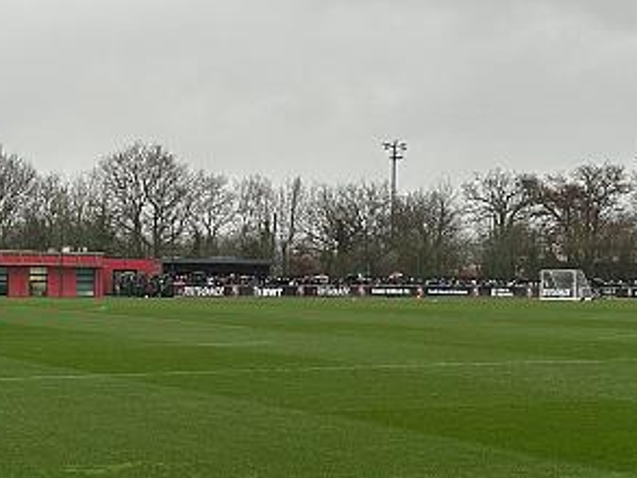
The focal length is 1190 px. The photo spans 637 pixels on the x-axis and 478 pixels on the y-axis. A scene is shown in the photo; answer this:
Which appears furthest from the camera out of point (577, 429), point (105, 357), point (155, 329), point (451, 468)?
point (155, 329)

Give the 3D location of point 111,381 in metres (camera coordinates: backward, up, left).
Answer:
(-18.61, -2.25, 3.26)

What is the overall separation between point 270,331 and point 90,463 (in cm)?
2428

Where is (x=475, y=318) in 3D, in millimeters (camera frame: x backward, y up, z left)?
(-46667, -3094, -6051)

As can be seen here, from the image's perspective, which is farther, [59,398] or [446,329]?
[446,329]

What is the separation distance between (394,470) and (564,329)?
28.0 metres

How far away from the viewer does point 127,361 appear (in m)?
22.7

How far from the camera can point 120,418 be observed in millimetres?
13937

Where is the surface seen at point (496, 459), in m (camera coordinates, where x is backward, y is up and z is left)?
(-11.26, -2.07, -1.66)

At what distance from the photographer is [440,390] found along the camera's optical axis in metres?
18.1

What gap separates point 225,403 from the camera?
15.8 m

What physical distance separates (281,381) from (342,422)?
527 cm

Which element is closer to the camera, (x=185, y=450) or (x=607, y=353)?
(x=185, y=450)

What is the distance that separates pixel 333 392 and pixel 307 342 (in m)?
12.1

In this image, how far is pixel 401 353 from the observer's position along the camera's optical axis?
85.6 feet

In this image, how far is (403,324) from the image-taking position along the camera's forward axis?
131 ft

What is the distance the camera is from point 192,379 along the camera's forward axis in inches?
761

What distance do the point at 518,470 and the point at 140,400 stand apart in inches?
264

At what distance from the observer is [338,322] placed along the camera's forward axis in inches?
1628

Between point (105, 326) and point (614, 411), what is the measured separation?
911 inches

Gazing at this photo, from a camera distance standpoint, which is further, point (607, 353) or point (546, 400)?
point (607, 353)

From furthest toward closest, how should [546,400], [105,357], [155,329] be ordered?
1. [155,329]
2. [105,357]
3. [546,400]

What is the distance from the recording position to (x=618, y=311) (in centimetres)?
5626
